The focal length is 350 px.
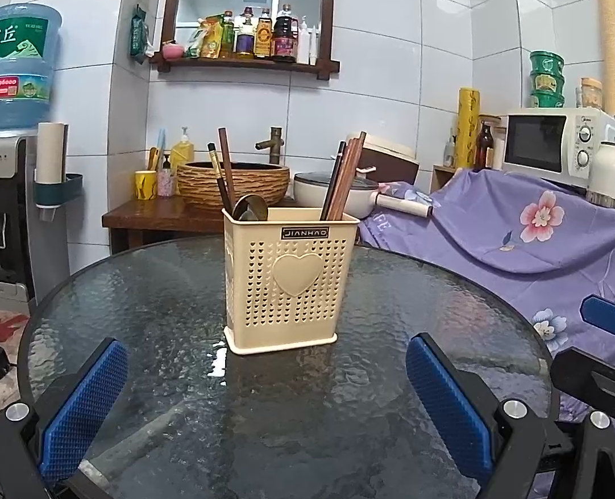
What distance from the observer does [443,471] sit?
23.4 cm

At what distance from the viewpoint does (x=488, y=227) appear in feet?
3.320

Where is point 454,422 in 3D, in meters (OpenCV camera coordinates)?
(0.040, 0.045, 0.077)

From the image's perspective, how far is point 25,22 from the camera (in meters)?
0.560

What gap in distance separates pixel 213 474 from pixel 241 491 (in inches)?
1.05

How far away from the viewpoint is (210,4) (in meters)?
1.168

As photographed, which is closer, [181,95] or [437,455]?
[437,455]

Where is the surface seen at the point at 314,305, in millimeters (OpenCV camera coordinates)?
(8, 64, 398)

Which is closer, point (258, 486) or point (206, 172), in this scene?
point (258, 486)

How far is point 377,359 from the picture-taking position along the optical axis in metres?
0.399

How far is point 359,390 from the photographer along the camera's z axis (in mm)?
342

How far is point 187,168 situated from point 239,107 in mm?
465

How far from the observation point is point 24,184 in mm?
678

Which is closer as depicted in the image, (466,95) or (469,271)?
(469,271)

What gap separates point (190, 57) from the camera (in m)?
1.148

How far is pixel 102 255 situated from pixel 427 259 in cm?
103.2

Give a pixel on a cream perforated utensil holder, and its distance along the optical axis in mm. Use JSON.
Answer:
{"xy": [289, 279], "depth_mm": 371}

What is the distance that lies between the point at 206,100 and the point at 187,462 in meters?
1.357

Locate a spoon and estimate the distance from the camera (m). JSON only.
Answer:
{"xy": [250, 208], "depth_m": 0.385}
